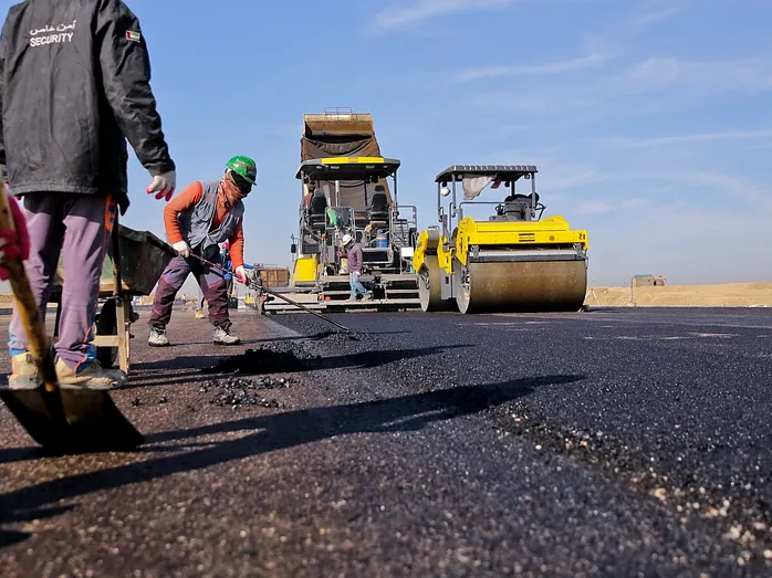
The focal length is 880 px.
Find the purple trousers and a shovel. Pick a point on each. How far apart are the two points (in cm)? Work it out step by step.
Purple trousers: pixel (80, 268), depth ≈ 279.5 cm
Shovel: pixel (48, 399), depth ≈ 184.1 cm
Offset across the image ≈ 32.1 cm
Depth offset = 279.5 - 184.1 = 95.4 cm
Distance = sqrt(offset across the image^2 + depth offset^2) = sqrt(32.1^2 + 95.4^2) = 100.7 cm
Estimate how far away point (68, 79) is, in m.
2.757
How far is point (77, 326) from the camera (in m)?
2.829
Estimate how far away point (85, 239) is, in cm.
279.7
